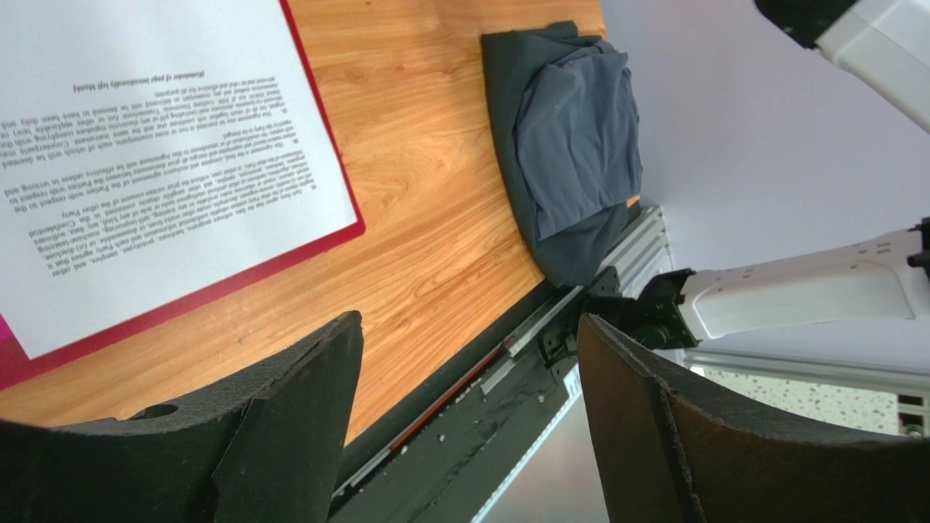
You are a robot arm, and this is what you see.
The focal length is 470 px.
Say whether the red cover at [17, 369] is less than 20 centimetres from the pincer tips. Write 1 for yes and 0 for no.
0
